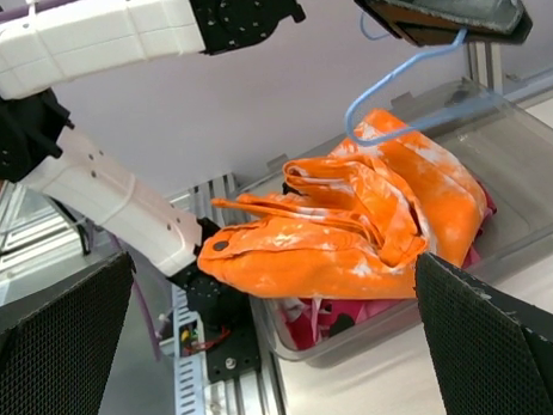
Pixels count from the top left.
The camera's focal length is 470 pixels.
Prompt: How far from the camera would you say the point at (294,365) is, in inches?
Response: It's 22.6 inches away.

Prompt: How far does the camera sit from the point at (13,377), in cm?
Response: Around 8.5 centimetres.

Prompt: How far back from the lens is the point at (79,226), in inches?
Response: I'd estimate 34.4 inches.

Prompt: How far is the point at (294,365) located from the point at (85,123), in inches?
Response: About 20.1 inches.

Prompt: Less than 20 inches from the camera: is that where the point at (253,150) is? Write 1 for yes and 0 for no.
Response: 0

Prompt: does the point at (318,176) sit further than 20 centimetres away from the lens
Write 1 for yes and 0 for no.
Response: 1

